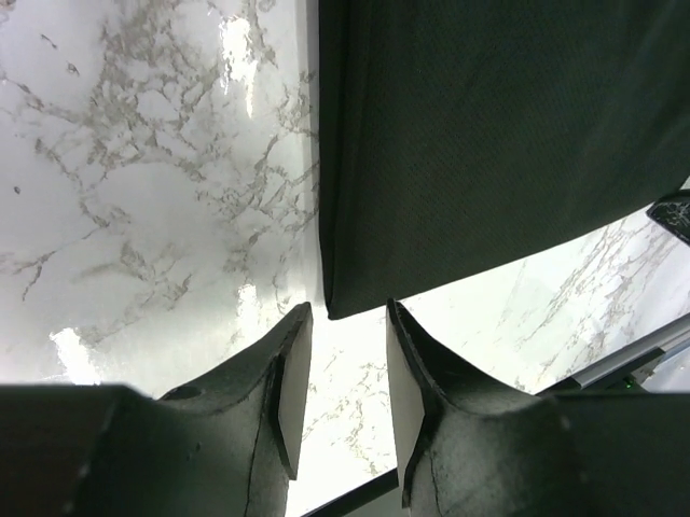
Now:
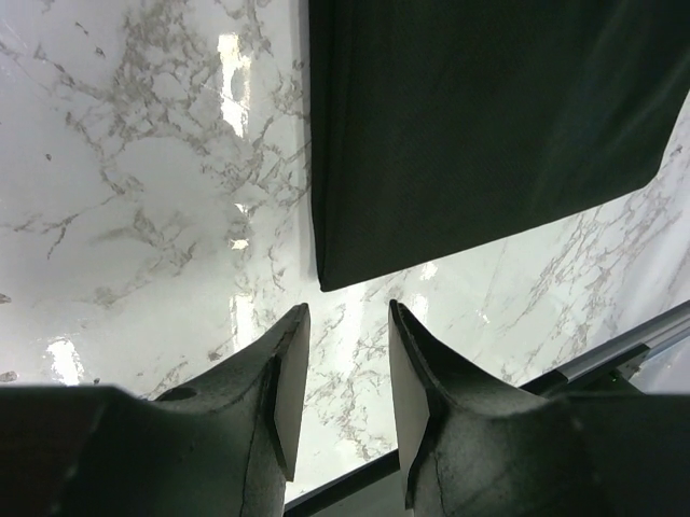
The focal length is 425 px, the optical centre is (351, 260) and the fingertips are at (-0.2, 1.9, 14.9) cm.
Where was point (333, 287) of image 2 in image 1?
[342, 314]
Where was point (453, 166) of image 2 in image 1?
[477, 184]
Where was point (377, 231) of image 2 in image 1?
[392, 255]
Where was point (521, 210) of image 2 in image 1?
[546, 228]
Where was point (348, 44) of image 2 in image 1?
[365, 54]
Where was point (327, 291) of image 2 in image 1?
[335, 319]
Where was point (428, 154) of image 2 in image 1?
[450, 173]
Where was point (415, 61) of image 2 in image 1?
[440, 71]
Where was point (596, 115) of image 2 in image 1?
[634, 124]
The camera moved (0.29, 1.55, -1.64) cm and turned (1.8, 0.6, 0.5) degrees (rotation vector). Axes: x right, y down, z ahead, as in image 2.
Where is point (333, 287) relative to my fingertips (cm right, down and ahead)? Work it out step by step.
In image 1: (342, 314)
Lens distortion: small
Corrected for the turn = (342, 314) rotated by (-1.8, -0.6, -0.5) degrees = (338, 328)
Disparity in y = 328 - 287 = 41 px
Pixels from centre = 328 - 260 = 68 px
Depth = (focal length * move down - pixels from centre * move ahead) / disparity = (425 * 1.55 - 68 * (-1.64)) / 41 = (658.75 - (-111.52)) / 41 = 770.27 / 41 = 18.8 cm
Right of the camera = (x - centre x) * depth / focal length = (333 - 351) * 18.8 / 425 = -0.8 cm
Down from the camera = (y - centre y) * depth / focal length = (287 - 260) * 18.8 / 425 = 1.2 cm
Offset = (right, down, depth) - fingertips = (-0.8, 1.2, 18.8) - (-0.2, 1.9, 14.9) = (-0.6, -0.7, 3.9) cm
Between the fingers? no
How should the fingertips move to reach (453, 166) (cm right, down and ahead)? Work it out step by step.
In image 1: (477, 184)
Lens distortion: small
Corrected for the turn = (477, 184) rotated by (-1.8, -0.6, -0.5) degrees = (471, 197)
Disparity in y = 197 - 166 = 31 px
Pixels from centre = 197 - 260 = -63 px
Depth = (focal length * move down - pixels from centre * move ahead) / disparity = (425 * 1.55 - (-63) * (-1.64)) / 31 = (658.75 - 103.32) / 31 = 555.43 / 31 = 17.9 cm
Right of the camera = (x - centre x) * depth / focal length = (453 - 351) * 17.9 / 425 = 4.3 cm
Down from the camera = (y - centre y) * depth / focal length = (166 - 260) * 17.9 / 425 = -4.0 cm
Offset = (right, down, depth) - fingertips = (4.3, -4.0, 17.9) - (-0.2, 1.9, 14.9) = (4.5, -5.9, 3.0) cm
Between the fingers? no
